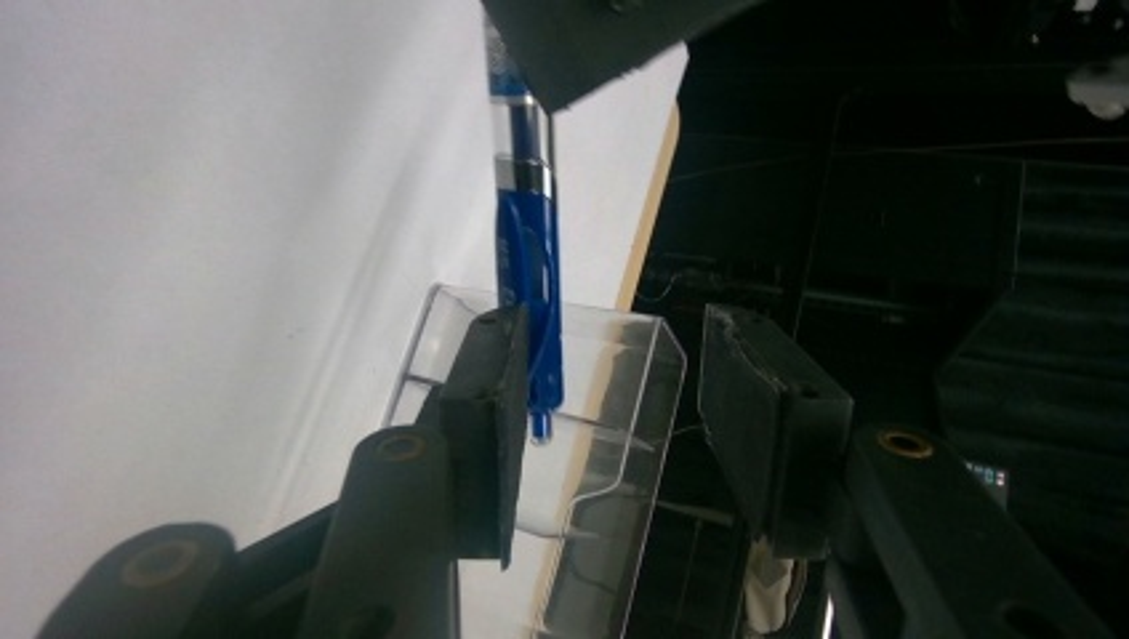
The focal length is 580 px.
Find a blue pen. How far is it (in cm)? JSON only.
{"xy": [523, 126], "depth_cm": 10.3}
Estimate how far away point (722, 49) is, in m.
1.80
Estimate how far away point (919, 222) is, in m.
1.65
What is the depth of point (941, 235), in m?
1.63
